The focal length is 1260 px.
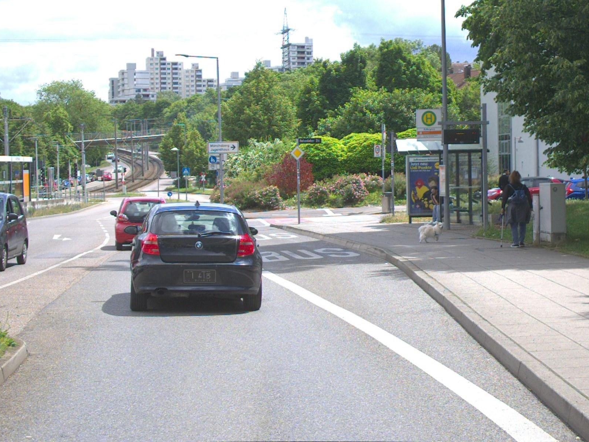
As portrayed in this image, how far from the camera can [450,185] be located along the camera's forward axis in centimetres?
4252

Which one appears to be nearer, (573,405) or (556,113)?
(573,405)

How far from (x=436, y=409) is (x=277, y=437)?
157 centimetres

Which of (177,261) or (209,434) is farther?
(177,261)

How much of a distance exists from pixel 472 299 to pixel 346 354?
4297mm

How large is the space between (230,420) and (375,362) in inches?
121

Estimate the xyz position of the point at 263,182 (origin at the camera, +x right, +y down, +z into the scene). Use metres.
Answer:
(-1.77, -2.19, 72.07)

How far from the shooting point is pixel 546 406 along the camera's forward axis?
356 inches

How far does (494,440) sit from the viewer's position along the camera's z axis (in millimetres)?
7876

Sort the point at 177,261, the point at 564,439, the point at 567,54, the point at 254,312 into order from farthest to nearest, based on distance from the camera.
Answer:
the point at 567,54, the point at 254,312, the point at 177,261, the point at 564,439

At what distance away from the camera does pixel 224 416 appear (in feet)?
28.8

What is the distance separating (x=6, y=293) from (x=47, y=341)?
661cm

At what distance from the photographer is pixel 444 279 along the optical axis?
63.9 ft

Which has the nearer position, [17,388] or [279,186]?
[17,388]

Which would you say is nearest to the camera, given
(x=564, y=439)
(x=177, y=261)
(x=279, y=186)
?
(x=564, y=439)

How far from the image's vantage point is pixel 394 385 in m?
10.3

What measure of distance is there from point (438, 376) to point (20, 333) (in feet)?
18.1

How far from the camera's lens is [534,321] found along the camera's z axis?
1341cm

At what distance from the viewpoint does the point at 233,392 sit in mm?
10084

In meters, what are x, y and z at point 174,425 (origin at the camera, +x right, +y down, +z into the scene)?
(-0.80, 1.36, 8.43)

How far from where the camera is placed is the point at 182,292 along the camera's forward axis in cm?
1539

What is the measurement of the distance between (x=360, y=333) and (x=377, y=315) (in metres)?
2.16

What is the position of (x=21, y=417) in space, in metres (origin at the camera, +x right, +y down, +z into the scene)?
(-1.87, 1.34, 8.67)
